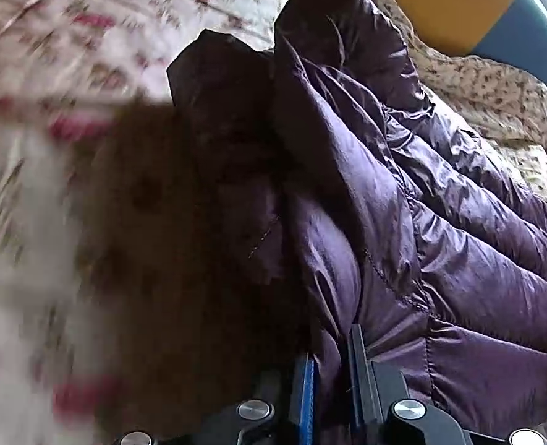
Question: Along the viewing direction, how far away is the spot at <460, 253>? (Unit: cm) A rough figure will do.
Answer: The spot at <460, 253> sits about 18 centimetres away.

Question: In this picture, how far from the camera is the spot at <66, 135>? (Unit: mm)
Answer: About 160 millimetres.

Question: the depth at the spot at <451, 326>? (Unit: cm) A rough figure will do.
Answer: 15 centimetres or so.

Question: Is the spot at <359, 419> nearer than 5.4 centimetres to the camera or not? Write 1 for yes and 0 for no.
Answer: 0

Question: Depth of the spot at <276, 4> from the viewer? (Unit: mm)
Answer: Around 364 millimetres.

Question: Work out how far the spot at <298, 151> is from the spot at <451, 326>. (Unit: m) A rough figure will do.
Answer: Looks like 0.10 metres.

